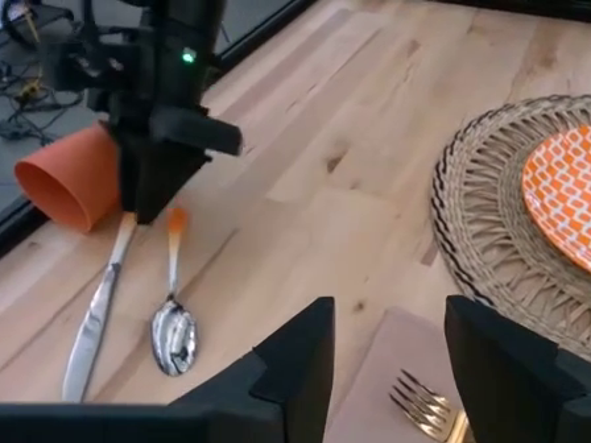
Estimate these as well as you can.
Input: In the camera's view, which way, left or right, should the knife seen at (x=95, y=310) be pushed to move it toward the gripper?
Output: right
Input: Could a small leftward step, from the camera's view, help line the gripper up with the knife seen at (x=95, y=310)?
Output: yes
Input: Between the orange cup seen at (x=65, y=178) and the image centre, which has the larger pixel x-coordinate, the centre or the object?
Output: the centre
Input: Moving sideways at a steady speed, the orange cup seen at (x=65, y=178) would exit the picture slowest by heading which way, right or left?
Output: right
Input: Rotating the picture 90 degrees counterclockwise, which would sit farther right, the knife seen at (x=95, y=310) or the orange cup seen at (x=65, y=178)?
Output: the knife
